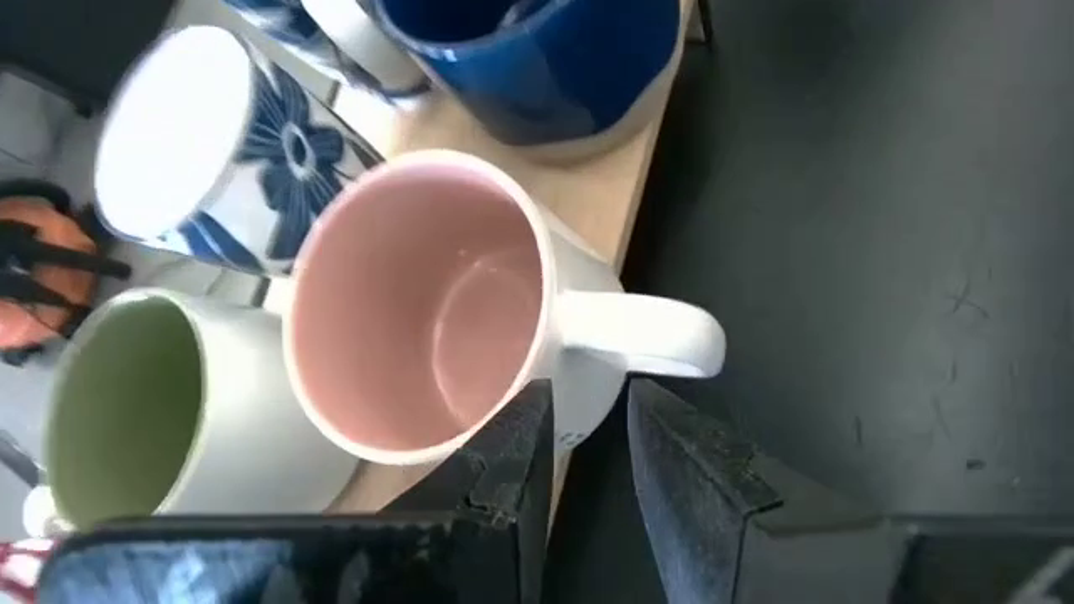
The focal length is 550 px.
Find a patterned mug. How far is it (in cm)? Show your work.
Location: (229, 156)
Edges: (148, 244), (289, 75)
Apparent size = √((289 − 148)² + (244 − 75)²) = 220 px
Actual size ≈ 7.7 cm
Depth = focal length × actual size / apparent size = 550 × 7.7 / 220 = 19.2 cm
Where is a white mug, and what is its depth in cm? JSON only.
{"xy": [180, 435], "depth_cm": 25.3}
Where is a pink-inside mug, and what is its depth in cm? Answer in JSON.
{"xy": [460, 302], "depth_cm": 22.0}
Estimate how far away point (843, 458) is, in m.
0.223
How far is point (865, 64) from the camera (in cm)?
25.3
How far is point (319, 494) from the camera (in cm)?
23.8
